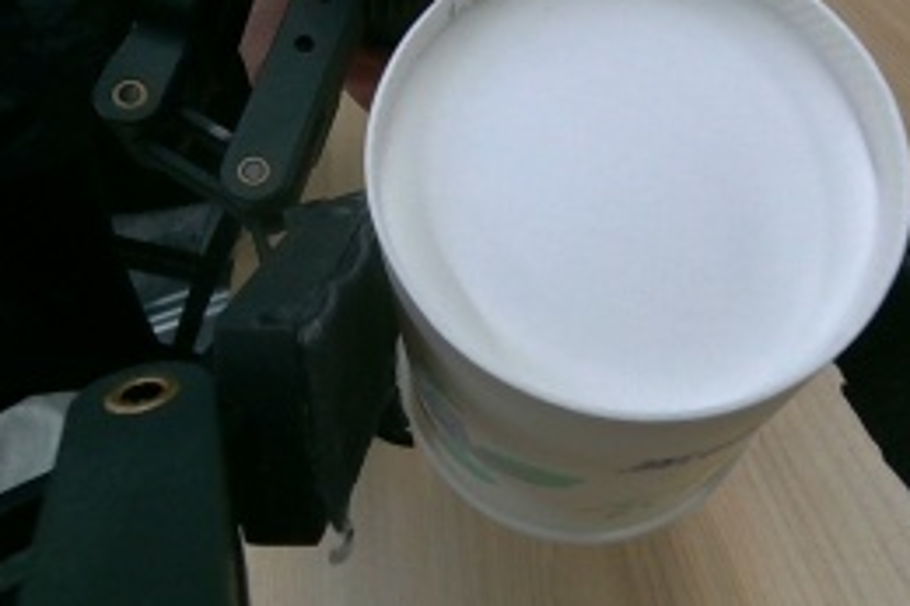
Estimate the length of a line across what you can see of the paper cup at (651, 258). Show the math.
Real size ≈ 5.5 cm
Edges: (410, 33), (792, 389)
Apparent size = sqrt((792 - 410)^2 + (389 - 33)^2) = 522 px
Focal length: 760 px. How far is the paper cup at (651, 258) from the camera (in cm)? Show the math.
Depth = focal length * real size / apparent size = 760 * 5.5 / 522 = 8.0 cm
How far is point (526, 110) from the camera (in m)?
0.09
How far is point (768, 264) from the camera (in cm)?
7.9
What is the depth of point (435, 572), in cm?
22.1
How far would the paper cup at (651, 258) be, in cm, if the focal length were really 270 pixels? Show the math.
Depth = focal length * real size / apparent size = 270 * 5.5 / 522 = 2.8 cm
